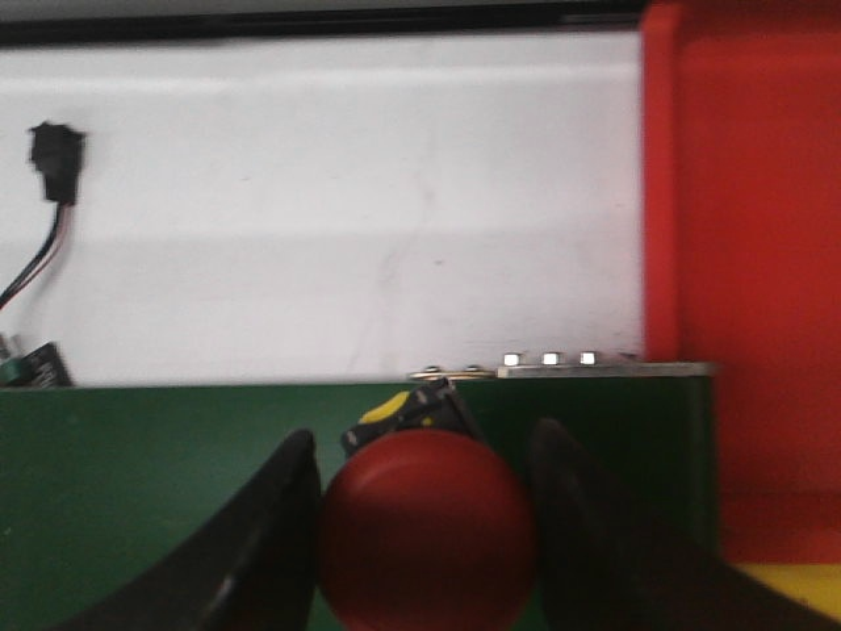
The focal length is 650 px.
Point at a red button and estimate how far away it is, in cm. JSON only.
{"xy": [427, 539], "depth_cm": 9.7}
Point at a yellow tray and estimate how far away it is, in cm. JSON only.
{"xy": [818, 585], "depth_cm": 25.3}
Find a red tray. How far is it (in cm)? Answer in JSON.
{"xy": [749, 197], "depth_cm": 30.4}
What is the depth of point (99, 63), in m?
0.347
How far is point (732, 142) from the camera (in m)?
0.310
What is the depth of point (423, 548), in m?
0.097
